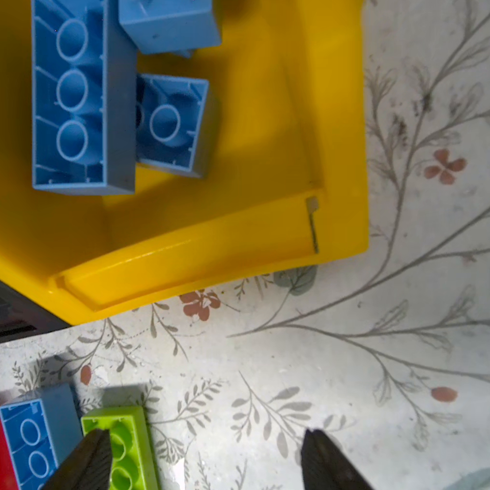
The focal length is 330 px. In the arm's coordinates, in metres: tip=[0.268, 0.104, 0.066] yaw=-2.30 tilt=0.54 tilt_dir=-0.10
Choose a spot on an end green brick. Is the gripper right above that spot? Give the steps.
End green brick: pixel (131, 473)
Where the gripper would land: (253, 379)
Error right in the image ≈ -0.059 m
Error up in the image ≈ -0.048 m
Image right, in the arm's axes = (cos(yaw), sin(yaw)) = (cos(-2.30), sin(-2.30)) = (-0.666, -0.746)
Image up, in the arm's axes = (-sin(yaw), cos(yaw)) = (0.746, -0.666)
Move = error right × image right + error up × image up = -0.059 × (-0.666, -0.746) + (-0.048) × (0.746, -0.666) = (0.003, 0.076) m
Target = tip + move = (0.268, 0.104) + (0.003, 0.076) = (0.271, 0.180) m
Length of the move = √(0.003² + 0.076²) = 0.076 m
Lined up (within 0.02 m)? 0.076 ≥ 0.02, so no
